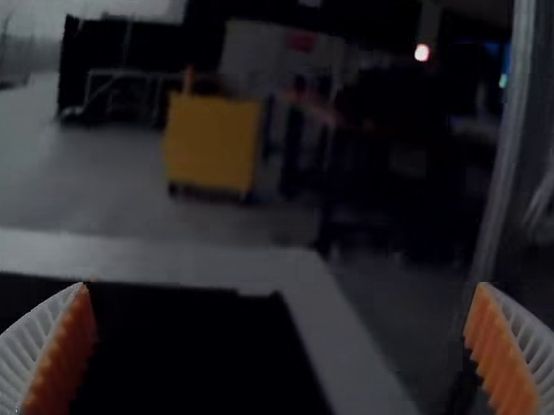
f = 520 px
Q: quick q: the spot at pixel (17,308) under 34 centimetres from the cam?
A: No
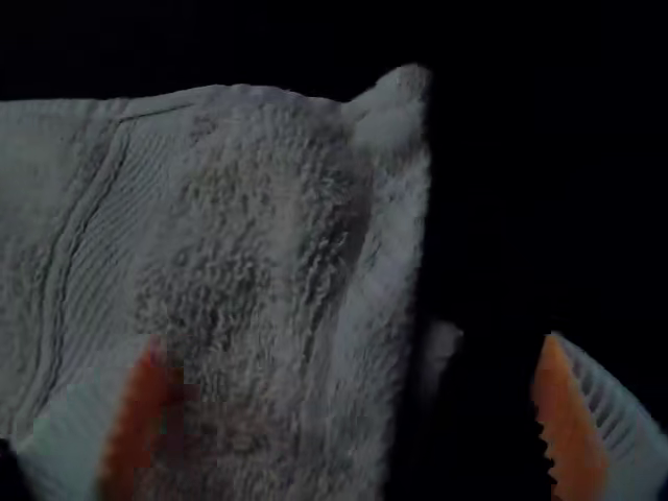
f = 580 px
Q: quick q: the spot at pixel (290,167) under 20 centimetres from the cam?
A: Yes
